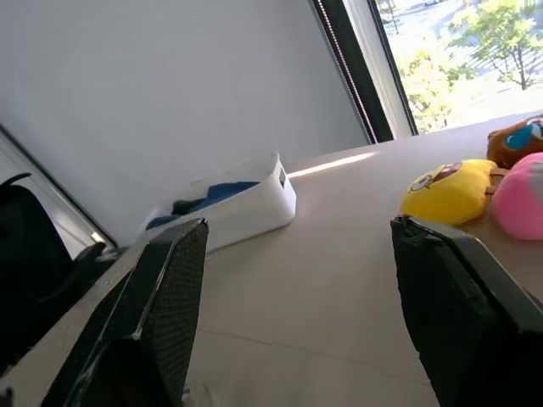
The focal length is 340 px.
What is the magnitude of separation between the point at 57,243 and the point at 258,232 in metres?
0.770

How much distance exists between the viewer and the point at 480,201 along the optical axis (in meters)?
0.309

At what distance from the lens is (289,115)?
2.796 feet

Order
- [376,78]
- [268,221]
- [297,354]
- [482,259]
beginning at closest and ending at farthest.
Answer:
1. [482,259]
2. [297,354]
3. [268,221]
4. [376,78]

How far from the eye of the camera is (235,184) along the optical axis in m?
0.557

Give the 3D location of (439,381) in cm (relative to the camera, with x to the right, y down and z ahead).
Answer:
(3.7, 3.9, 7.2)

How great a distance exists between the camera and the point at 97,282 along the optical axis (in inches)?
28.73

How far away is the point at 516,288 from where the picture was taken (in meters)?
0.061

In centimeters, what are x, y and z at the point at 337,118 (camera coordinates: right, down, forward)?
(16.9, -20.8, 81.1)

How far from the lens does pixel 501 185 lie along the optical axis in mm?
297

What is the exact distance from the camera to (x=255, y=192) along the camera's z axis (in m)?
0.476

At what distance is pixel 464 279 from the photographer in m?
0.065

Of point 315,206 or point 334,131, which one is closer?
point 315,206

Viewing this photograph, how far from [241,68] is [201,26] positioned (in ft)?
0.444

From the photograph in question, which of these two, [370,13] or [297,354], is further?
[370,13]

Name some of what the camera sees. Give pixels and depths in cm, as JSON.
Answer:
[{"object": "white tub", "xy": [241, 203], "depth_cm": 48.9}]

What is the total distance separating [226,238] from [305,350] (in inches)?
9.99

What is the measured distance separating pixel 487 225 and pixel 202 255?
332mm
